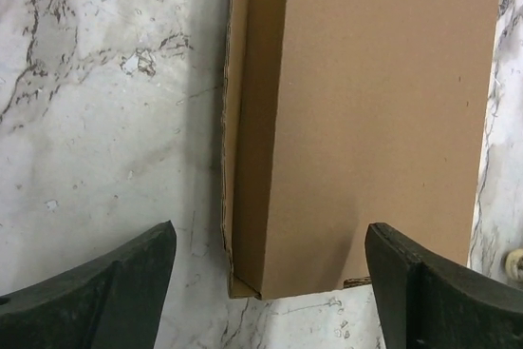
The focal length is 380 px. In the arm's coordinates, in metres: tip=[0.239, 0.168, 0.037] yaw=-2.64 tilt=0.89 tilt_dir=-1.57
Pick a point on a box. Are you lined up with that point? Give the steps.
Box: at (359, 60)
Where the gripper would land, going straight down: (269, 229)
Offset right in the image: about 0.038 m
Offset up in the image: about 0.068 m
Image right, in the arm's axes = (cos(yaw), sin(yaw)) = (cos(-2.64), sin(-2.64)) = (-0.877, -0.481)
Image up, in the arm's axes = (-sin(yaw), cos(yaw)) = (0.481, -0.877)
Move = offset right * image right + offset up * image up = 0.038 * (-0.877, -0.481) + 0.068 * (0.481, -0.877) = (-0.001, -0.078) m
Target = tip + move = (0.239, 0.168) + (-0.001, -0.078) = (0.238, 0.090) m
Distance to move = sqrt((-0.001)^2 + (-0.078)^2) = 0.078 m
Lined up (within 0.02 m)? 0.078 >= 0.02, so no
